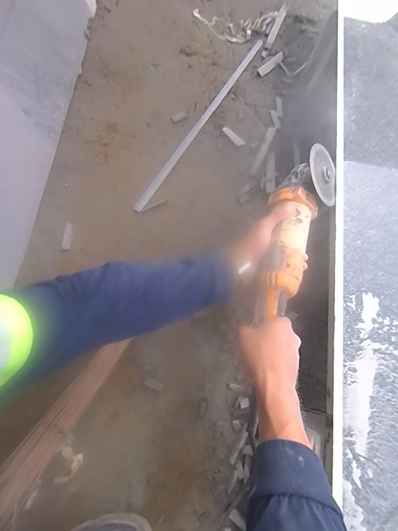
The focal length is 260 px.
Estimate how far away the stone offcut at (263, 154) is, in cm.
71.7
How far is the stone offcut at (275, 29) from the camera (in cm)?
89.6
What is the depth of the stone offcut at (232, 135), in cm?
74.5
